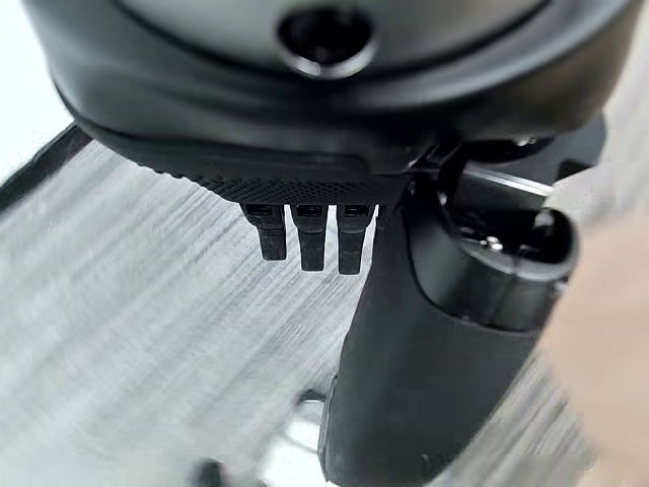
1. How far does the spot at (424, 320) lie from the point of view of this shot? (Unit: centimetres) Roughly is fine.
It's about 7 cm away.
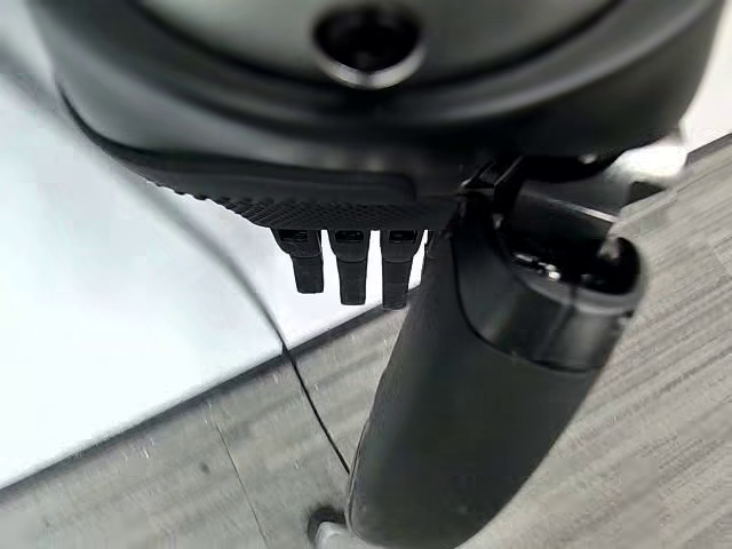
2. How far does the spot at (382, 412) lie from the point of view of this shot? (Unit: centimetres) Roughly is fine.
It's about 8 cm away.
